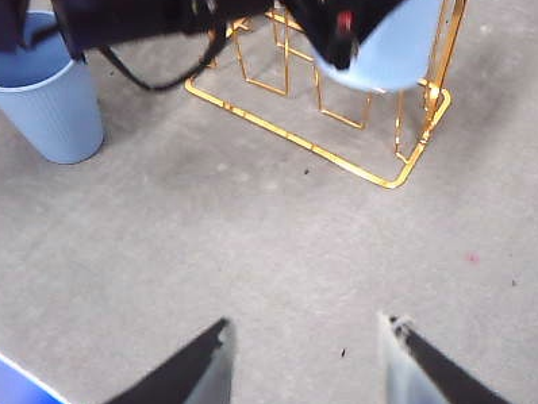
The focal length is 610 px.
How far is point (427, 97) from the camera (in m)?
0.557
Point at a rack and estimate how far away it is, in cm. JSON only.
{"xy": [396, 181], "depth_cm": 52.1}
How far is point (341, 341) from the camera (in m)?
0.452
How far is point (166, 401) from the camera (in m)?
0.091
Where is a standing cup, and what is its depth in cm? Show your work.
Position in the image: (47, 96)
Edges: (12, 122), (84, 58)
Apparent span = sqrt((84 - 12)^2 + (122 - 58)^2) = 96 px
Actual span: about 7.3 cm
Distance from the camera = focal length * actual span / apparent span = 610 * 7.3 / 96 = 46.4 cm
